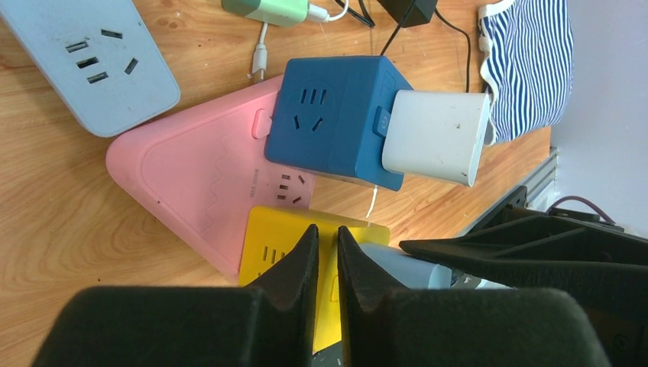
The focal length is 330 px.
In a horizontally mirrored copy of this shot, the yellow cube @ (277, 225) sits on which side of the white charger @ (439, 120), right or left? right
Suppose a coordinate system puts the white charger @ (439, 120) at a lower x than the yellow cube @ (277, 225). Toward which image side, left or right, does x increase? left
